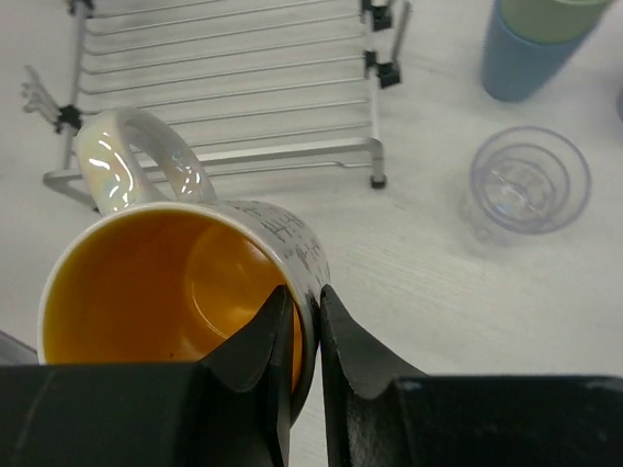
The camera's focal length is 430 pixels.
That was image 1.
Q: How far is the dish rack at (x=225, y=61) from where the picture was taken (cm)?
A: Around 48.0 cm.
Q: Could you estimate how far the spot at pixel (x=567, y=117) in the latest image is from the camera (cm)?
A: Around 40.7 cm.
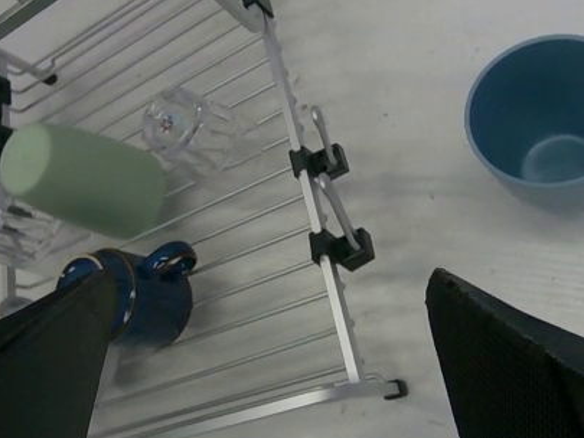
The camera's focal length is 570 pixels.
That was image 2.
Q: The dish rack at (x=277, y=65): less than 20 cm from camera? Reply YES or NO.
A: NO.
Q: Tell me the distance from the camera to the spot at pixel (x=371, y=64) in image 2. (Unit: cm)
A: Around 44.0 cm.
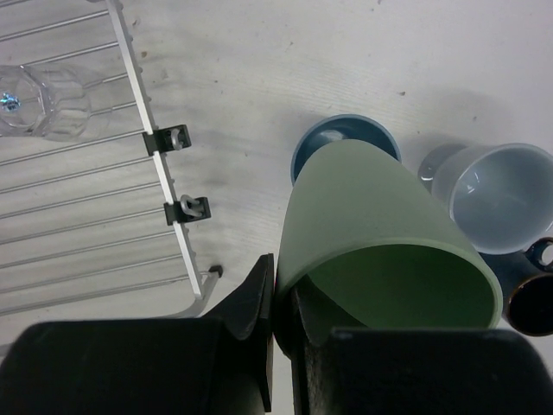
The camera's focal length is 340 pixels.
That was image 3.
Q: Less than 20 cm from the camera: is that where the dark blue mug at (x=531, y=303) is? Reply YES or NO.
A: NO.
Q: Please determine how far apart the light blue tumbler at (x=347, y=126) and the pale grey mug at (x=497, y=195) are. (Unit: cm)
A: Around 14.6 cm.
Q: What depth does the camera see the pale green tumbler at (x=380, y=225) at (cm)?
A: Around 10.7 cm.
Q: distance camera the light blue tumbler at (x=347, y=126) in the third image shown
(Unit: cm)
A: Around 30.1 cm.
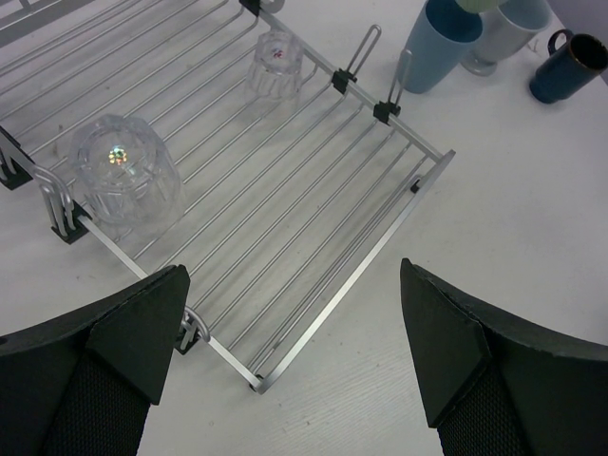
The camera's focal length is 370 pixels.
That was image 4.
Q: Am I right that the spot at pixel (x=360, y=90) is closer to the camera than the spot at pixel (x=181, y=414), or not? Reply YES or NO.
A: NO.
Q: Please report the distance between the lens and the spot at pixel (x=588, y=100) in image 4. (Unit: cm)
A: Around 57.8 cm.
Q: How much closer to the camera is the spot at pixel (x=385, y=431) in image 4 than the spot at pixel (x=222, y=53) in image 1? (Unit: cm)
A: 11.1 cm.
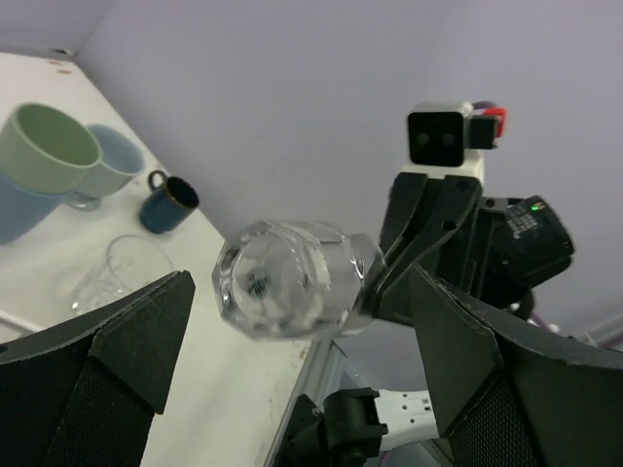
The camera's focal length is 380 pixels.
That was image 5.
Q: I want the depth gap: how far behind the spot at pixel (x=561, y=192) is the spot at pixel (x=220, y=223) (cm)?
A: Around 15.7 cm.
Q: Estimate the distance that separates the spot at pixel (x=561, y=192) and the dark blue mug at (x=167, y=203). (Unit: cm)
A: Around 63.5 cm.
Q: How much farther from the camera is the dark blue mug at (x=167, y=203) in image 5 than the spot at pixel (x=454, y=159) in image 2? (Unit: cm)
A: 16.9 cm.
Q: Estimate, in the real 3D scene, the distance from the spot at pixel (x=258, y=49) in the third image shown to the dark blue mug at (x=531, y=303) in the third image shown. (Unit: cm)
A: Around 35.3 cm.
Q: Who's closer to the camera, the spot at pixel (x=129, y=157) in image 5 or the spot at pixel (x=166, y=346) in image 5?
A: The spot at pixel (x=166, y=346) in image 5.
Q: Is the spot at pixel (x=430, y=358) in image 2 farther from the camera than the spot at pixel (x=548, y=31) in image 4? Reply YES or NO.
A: NO.
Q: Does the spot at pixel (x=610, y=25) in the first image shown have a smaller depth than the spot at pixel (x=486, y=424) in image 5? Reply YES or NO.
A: NO.
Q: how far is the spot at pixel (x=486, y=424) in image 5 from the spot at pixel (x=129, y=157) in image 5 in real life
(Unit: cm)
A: Around 55.7 cm.
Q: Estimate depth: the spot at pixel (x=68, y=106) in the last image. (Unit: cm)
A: Around 60.9 cm.
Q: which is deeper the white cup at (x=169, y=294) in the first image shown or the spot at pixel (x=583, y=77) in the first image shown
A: The spot at pixel (x=583, y=77) in the first image shown.
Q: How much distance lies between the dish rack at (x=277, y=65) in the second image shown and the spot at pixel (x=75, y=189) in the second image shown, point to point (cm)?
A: Around 16.4 cm.
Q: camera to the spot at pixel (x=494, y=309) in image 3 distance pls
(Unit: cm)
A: Around 11.2 cm.
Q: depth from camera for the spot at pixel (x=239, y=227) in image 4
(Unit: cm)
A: Around 40.5 cm.
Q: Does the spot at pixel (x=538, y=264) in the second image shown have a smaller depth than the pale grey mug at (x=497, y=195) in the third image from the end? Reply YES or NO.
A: NO.
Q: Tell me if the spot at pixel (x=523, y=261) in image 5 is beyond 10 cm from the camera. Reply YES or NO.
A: YES.
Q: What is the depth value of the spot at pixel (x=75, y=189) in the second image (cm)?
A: Around 38.5 cm.
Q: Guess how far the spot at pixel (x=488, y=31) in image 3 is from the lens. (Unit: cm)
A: Around 30.9 cm.
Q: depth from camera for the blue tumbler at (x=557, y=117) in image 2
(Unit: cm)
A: Around 34.5 cm.
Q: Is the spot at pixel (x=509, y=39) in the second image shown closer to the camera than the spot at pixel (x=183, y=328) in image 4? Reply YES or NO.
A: NO.
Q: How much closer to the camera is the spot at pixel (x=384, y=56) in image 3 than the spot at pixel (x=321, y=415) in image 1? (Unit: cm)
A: 6.8 cm.
